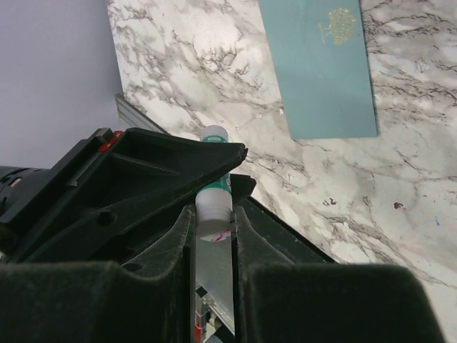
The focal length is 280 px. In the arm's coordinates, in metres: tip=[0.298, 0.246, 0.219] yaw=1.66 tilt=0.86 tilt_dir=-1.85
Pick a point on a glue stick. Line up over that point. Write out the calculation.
Glue stick: pixel (213, 200)
Going straight down, the gripper lands at: (384, 108)
Error right in the picture ≈ 0.000 m
Error up in the picture ≈ 0.008 m (as if seen from straight overhead; perspective puts the point's pixel below the landing spot)
Picture right, in the arm's axes = (cos(yaw), sin(yaw)) = (cos(1.66), sin(1.66)) = (-0.089, 0.996)
Picture up, in the arm's axes = (-sin(yaw), cos(yaw)) = (-0.996, -0.089)
Move = error right * picture right + error up * picture up = 0.000 * (-0.089, 0.996) + 0.008 * (-0.996, -0.089) = (-0.008, -0.001) m
Target = tip + move = (0.298, 0.246) + (-0.008, -0.001) = (0.290, 0.245) m
Distance to move = sqrt((-0.008)^2 + (-0.001)^2) = 0.008 m
Already lined up (within 0.02 m)? 0.008 < 0.02, so yes
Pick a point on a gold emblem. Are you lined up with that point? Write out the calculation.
Gold emblem: pixel (340, 28)
Going straight down, the gripper lands at: (384, 108)
Error right in the picture ≈ -0.056 m
Error up in the picture ≈ 0.065 m
Picture right, in the arm's axes = (cos(yaw), sin(yaw)) = (cos(1.66), sin(1.66)) = (-0.089, 0.996)
Picture up, in the arm's axes = (-sin(yaw), cos(yaw)) = (-0.996, -0.089)
Move = error right * picture right + error up * picture up = -0.056 * (-0.089, 0.996) + 0.065 * (-0.996, -0.089) = (-0.060, -0.062) m
Target = tip + move = (0.298, 0.246) + (-0.060, -0.062) = (0.238, 0.184) m
Distance to move = sqrt((-0.060)^2 + (-0.062)^2) = 0.086 m
Lined up (within 0.02 m)? 0.086 >= 0.02, so no
